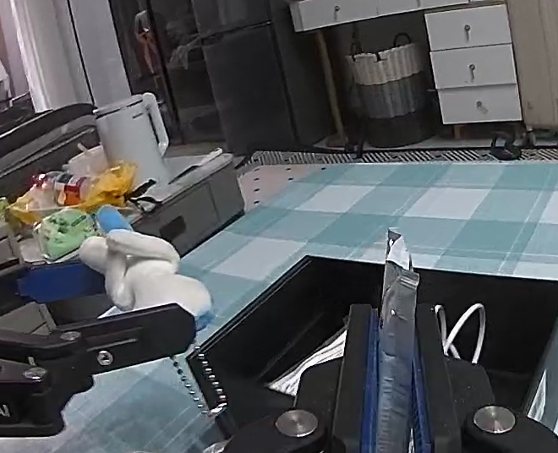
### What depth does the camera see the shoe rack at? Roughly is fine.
The camera can't see the shoe rack from here.

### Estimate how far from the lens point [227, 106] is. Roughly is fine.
roughly 2.7 meters

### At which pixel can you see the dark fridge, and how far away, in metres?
[244, 5], 2.3 meters

